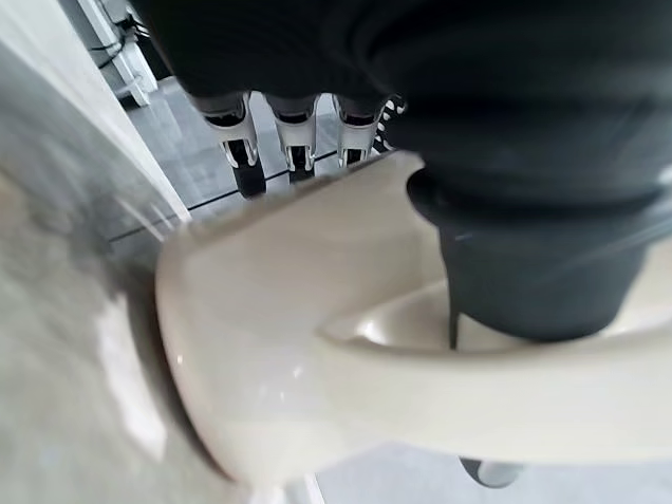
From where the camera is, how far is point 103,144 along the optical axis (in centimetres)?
14.0

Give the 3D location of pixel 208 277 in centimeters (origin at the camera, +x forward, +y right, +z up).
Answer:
(9.2, -3.5, -0.7)

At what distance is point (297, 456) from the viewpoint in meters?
0.095

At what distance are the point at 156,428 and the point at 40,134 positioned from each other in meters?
0.074

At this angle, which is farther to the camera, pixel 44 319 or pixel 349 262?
pixel 349 262

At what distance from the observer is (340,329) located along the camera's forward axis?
0.088m

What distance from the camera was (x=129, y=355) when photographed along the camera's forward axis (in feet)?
0.237

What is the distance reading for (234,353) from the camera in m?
0.088

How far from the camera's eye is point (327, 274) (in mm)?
92

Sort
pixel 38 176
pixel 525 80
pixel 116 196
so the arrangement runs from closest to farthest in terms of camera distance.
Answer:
pixel 525 80 → pixel 38 176 → pixel 116 196

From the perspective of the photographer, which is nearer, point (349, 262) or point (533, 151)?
point (533, 151)

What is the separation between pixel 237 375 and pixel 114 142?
0.489ft

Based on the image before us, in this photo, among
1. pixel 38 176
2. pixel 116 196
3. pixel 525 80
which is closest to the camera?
pixel 525 80

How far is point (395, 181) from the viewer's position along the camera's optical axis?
9.4 cm

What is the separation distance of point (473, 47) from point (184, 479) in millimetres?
96

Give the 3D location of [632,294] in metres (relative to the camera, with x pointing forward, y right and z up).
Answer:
(0.067, 0.062, -0.009)

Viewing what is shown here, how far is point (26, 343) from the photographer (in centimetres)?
4.6

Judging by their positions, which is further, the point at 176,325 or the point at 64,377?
the point at 176,325

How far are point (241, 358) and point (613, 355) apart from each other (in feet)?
0.281

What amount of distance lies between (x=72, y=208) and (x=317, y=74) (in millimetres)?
64

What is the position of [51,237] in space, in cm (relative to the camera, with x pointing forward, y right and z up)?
(6.4, -5.4, 0.3)

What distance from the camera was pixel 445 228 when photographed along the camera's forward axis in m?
0.063

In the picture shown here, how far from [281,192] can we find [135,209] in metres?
0.078
